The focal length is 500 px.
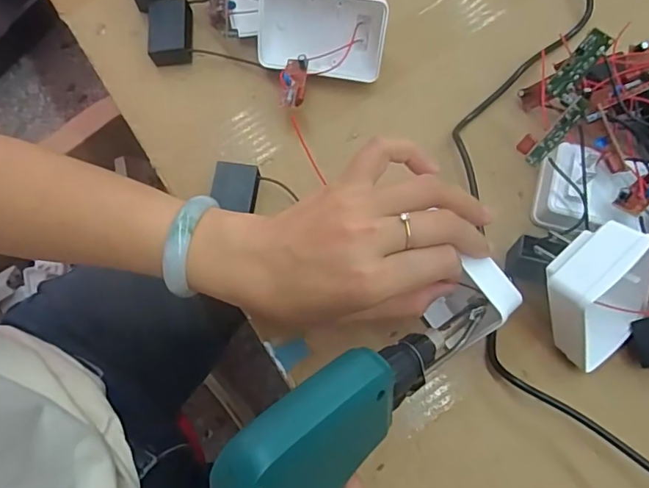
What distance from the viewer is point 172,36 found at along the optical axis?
39.6cm

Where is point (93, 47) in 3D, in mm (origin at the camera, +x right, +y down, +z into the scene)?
(-184, -156, 401)

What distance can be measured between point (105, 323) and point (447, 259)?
36.4cm

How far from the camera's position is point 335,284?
0.240 meters

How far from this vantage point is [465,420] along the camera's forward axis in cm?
30.8

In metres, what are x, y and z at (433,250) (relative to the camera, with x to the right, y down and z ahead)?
(0.054, 0.003, 0.249)

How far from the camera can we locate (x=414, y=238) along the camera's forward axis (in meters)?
0.246

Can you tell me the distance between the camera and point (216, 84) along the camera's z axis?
0.384m

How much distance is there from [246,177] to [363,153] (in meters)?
0.109

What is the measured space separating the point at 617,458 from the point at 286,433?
0.741 ft

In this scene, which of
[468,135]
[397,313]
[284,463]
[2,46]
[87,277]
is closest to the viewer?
[284,463]

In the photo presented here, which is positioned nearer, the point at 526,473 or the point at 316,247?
the point at 316,247

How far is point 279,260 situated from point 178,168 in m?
0.151

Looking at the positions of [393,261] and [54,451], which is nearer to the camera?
[393,261]

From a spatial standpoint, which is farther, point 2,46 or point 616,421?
point 2,46

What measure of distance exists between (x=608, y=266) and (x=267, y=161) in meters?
0.229

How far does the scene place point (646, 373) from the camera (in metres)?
0.314

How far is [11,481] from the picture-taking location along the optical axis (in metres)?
0.253

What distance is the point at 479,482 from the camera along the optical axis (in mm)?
297

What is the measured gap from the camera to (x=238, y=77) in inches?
15.05

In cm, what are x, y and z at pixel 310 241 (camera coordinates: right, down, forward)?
(-0.7, -0.1, 25.0)

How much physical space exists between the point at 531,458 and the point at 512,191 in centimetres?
17.4

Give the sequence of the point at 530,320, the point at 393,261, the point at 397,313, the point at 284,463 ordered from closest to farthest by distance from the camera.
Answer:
the point at 284,463, the point at 393,261, the point at 397,313, the point at 530,320
